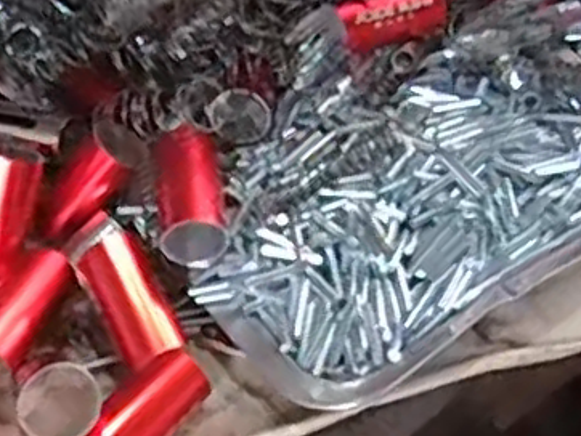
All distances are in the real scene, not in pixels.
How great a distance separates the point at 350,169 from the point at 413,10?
0.096 metres

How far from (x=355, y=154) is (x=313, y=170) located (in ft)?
0.074

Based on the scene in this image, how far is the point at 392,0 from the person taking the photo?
48.6 cm

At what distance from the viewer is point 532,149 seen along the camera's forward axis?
1.554 ft

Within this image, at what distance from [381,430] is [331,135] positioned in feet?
0.477

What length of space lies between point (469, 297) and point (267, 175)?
0.114 metres

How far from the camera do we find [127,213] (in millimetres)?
460

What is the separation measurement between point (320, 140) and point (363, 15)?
0.068 meters

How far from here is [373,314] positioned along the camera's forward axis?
0.417 metres

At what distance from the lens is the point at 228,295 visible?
17.02 inches

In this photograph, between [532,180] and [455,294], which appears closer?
[455,294]

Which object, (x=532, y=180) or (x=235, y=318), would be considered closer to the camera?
(x=235, y=318)

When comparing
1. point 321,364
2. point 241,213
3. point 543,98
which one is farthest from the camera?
point 543,98

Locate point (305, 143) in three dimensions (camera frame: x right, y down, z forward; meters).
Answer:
(0.008, -0.037, 0.468)

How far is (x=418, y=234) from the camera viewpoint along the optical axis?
44.2 cm

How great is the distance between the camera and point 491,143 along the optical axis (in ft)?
1.548

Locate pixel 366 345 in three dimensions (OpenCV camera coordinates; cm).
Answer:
(3.3, 5.5, 40.8)

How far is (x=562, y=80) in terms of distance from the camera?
1.688 feet

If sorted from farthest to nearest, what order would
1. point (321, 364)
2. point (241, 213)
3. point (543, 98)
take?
point (543, 98) → point (241, 213) → point (321, 364)

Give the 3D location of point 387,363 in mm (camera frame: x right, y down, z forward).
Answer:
(41, 61, 401)

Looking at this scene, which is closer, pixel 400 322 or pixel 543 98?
pixel 400 322

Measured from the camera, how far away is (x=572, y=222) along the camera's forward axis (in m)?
0.452

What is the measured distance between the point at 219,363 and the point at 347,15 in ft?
0.599
